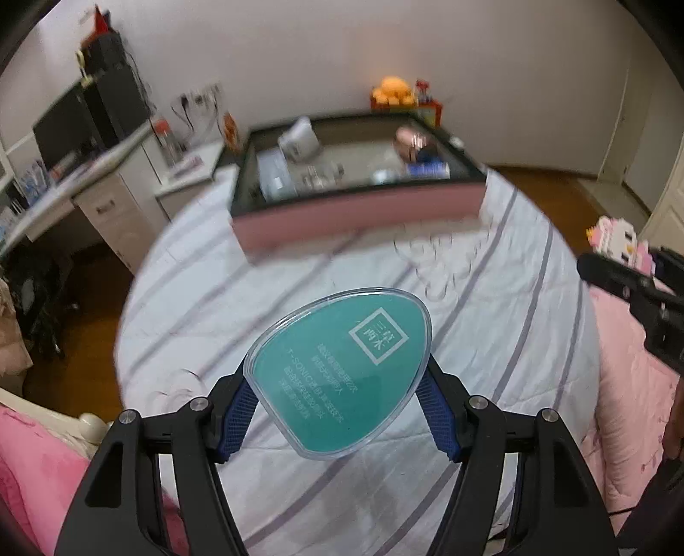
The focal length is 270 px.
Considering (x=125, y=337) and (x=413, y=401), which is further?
(x=125, y=337)

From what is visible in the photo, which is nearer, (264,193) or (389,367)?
(389,367)

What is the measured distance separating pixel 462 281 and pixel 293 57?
130.1 cm

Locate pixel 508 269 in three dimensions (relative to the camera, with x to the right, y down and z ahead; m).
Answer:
(0.174, -0.010, 0.237)

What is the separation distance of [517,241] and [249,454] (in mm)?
338

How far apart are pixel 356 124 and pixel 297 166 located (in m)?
0.132

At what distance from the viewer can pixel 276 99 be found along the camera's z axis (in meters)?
1.077

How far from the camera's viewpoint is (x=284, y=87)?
103.3cm

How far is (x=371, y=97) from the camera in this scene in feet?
3.621

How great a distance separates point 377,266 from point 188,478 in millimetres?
230

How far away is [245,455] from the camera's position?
15.1cm

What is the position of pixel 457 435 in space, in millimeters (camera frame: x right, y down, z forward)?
(34, 45, 61)

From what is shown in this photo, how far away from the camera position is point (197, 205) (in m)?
0.342

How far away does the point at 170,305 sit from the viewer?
0.234 metres

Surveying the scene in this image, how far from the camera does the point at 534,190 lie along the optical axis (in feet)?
4.996

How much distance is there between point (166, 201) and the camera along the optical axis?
980 mm

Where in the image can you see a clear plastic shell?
(342, 368)

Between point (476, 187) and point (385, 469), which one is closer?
point (385, 469)
